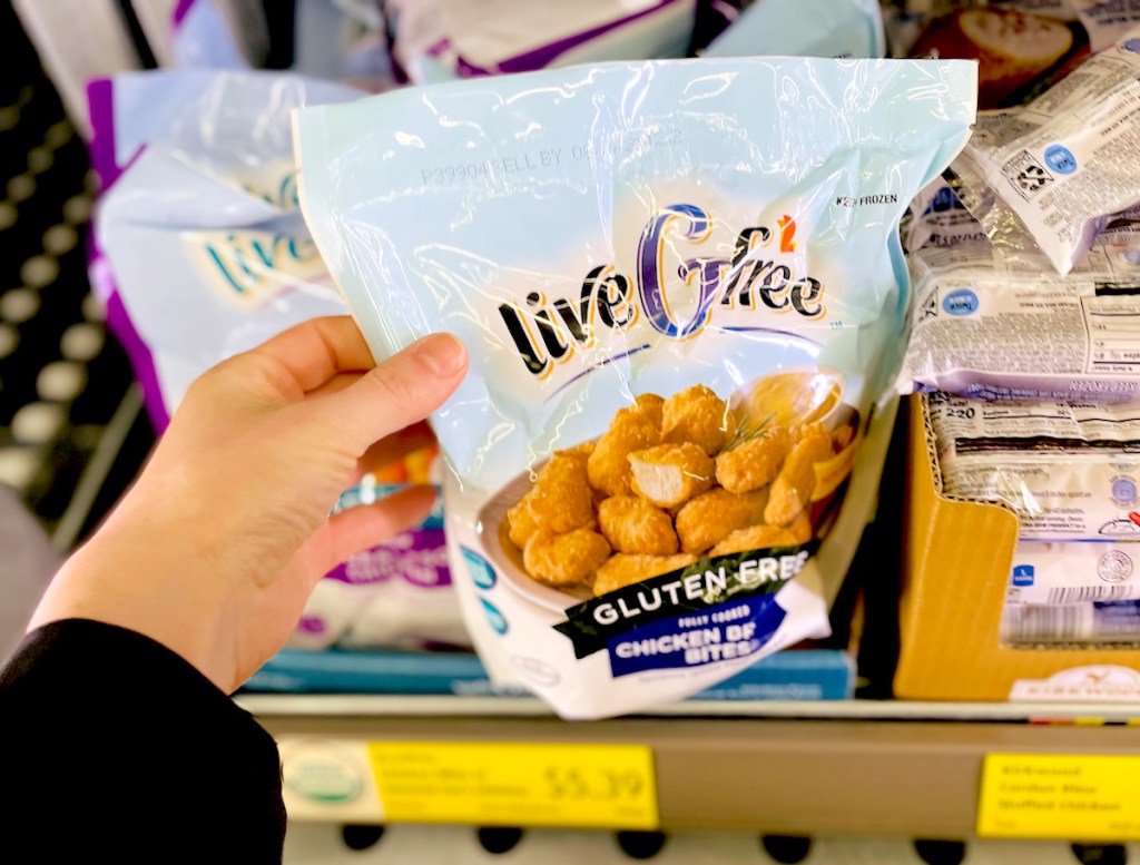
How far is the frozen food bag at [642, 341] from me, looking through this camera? 63.8 cm
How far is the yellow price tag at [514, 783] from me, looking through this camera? 70.6 cm
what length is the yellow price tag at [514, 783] 13.1 cm
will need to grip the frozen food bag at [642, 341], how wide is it 27.3 cm
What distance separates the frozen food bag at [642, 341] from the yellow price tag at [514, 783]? 22.3 cm
